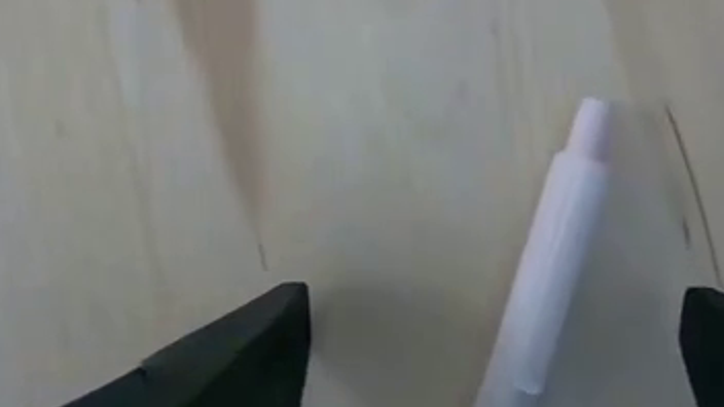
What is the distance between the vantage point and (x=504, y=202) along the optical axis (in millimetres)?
125

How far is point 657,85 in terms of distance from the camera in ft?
0.41

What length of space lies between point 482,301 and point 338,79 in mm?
50

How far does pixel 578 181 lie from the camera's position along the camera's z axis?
0.392 ft

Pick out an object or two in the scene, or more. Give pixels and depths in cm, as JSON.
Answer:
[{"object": "table", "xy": [35, 72], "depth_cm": 13.0}, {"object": "pale stick", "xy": [531, 340], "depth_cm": 11.9}]

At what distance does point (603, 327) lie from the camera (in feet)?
0.40

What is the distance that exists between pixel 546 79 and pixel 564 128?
0.01 metres

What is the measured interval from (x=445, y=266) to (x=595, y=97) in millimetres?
44

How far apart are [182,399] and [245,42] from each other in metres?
0.08

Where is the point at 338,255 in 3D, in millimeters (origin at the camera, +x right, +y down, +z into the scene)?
(-4, 10, 125)

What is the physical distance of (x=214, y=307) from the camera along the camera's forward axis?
0.12m

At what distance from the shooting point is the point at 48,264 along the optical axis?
0.417ft

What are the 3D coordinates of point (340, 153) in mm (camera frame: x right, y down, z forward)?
(-4, -9, 127)

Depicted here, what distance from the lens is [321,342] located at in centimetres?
12.4

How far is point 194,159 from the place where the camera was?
0.420ft
